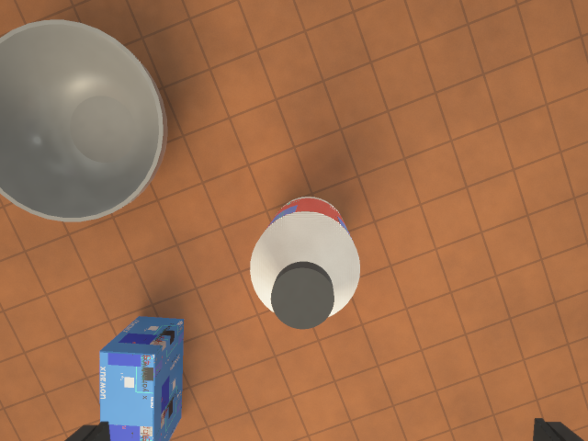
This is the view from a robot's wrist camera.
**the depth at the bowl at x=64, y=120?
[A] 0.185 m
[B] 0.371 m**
[B] 0.371 m

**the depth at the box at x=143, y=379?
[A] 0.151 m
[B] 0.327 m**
[B] 0.327 m

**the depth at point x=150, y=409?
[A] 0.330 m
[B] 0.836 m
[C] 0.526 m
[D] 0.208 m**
[A] 0.330 m

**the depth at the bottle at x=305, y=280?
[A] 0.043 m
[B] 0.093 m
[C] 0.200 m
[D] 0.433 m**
[C] 0.200 m

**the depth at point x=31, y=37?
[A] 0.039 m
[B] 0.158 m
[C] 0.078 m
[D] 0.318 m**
[D] 0.318 m

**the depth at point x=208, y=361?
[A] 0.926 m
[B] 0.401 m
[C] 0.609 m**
[B] 0.401 m

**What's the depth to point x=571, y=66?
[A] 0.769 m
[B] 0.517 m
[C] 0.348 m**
[C] 0.348 m

